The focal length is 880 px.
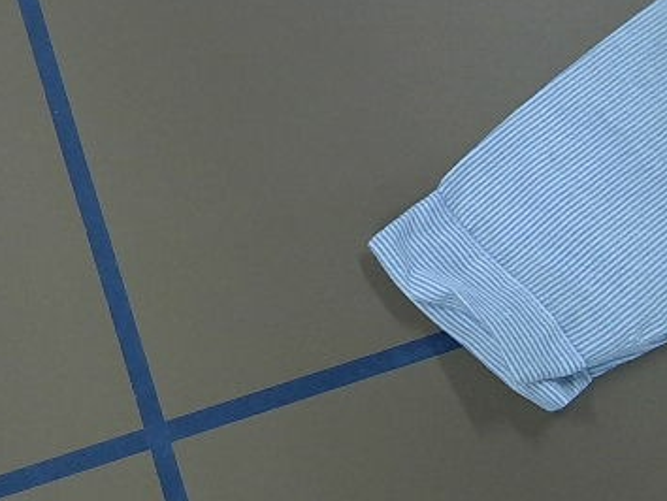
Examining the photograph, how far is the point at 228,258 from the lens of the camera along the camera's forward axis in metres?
0.412

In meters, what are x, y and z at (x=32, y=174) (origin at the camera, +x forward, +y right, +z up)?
(0.412, -0.144, 0.037)

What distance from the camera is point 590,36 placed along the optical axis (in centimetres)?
44.4

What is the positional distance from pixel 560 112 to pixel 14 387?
0.952 feet

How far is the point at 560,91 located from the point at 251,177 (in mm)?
155

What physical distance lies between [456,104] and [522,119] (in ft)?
0.105

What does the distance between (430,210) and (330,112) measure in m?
0.068

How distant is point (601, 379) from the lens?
1.363 ft

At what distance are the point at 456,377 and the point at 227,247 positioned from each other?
123mm

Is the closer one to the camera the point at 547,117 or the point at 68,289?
the point at 68,289

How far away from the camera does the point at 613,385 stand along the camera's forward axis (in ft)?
1.364

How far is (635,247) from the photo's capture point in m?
0.423

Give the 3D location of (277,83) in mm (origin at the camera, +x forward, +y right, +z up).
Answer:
(428, -27, 81)

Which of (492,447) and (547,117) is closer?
(492,447)

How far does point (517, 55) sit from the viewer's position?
439 mm

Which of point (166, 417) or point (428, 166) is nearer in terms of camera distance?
point (166, 417)

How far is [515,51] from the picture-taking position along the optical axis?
44.0cm

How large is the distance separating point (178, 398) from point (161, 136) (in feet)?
0.413

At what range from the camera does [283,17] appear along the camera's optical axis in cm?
43.4

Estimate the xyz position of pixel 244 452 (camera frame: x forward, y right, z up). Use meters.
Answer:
(0.398, -0.041, -0.093)

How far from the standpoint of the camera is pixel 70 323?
0.402 meters
